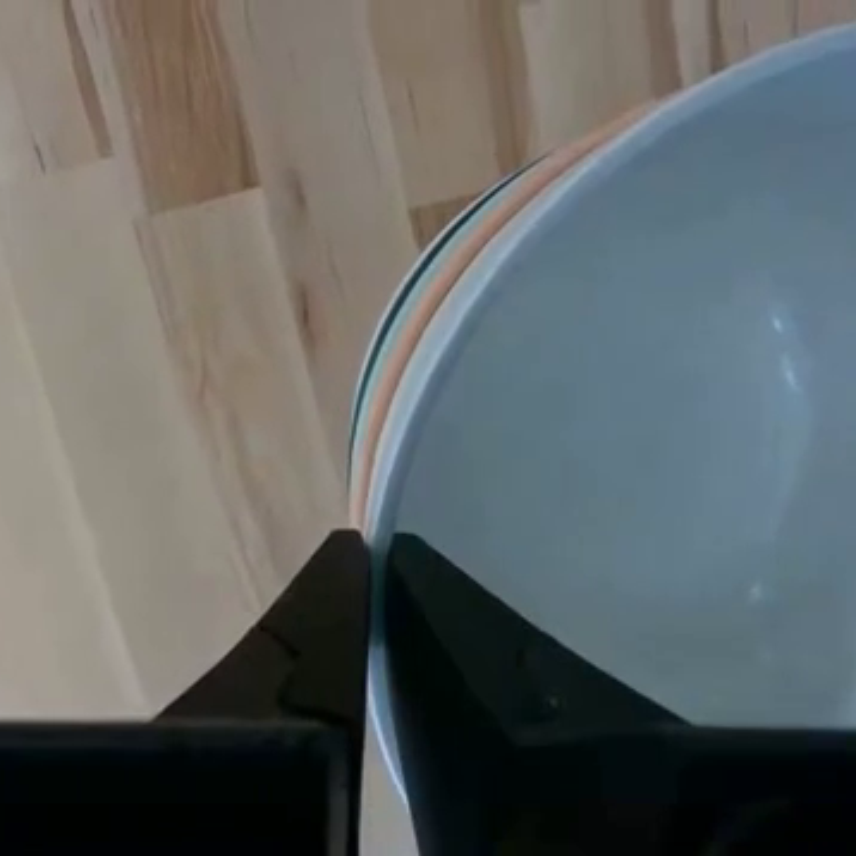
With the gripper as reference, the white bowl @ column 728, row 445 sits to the right.
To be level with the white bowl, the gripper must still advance 0.039 m.
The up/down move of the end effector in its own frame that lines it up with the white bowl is 0.004 m up.
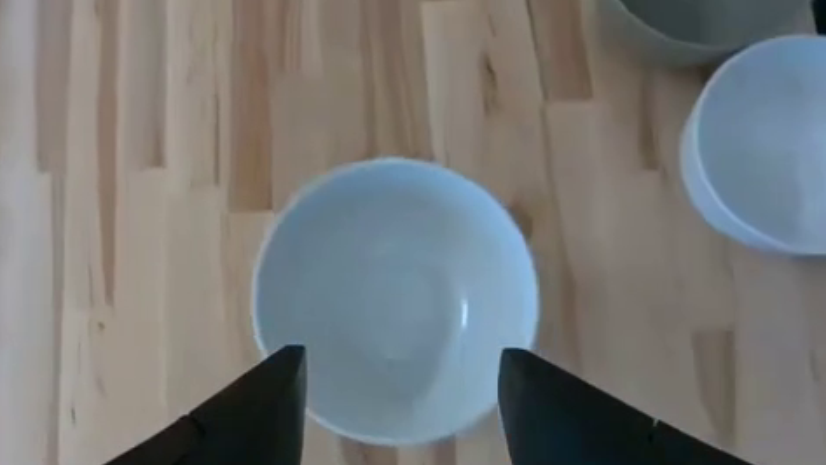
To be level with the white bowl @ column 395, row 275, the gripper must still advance 0.252 m.
